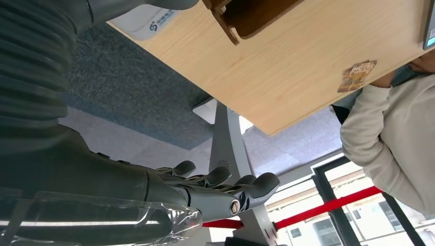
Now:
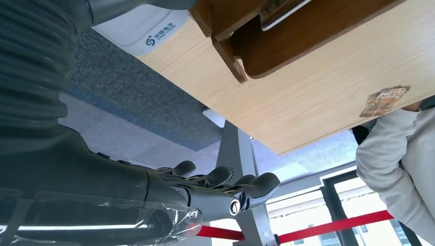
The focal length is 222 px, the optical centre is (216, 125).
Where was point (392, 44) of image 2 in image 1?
[356, 22]
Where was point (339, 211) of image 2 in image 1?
[332, 198]
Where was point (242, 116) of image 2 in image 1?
[233, 97]
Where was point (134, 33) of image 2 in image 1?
[140, 19]
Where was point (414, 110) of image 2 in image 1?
[386, 87]
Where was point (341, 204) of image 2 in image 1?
[333, 191]
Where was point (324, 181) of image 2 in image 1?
[315, 169]
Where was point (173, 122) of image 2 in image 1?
[164, 122]
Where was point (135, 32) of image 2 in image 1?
[141, 18]
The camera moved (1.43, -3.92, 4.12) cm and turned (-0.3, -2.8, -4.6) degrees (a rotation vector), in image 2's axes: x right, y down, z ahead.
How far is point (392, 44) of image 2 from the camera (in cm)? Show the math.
Same point in image 1: (356, 22)
Lens distortion: small
Corrected for the turn = (356, 22) rotated by (0.3, 2.8, 4.6) degrees = (380, 29)
Shift in y = 29 − 44 = -15 px
Pixels from centre = 29 − 125 = -96 px
Depth = (focal length × move down − pixels from centre × move ahead) / shift = (222 × (-3.92) − (-96) × 4.12) / (-15) = (-870.24 − (-395.52)) / (-15) = -474.72 / (-15) = 31.6 cm
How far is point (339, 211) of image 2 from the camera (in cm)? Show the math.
Same point in image 1: (332, 198)
Lens distortion: small
Corrected for the turn = (332, 198) rotated by (0.3, 2.8, 4.6) degrees = (340, 208)
Shift in y = 208 − 211 = -3 px, too small to triangulate
Depth by eye ≈ 337.9 cm
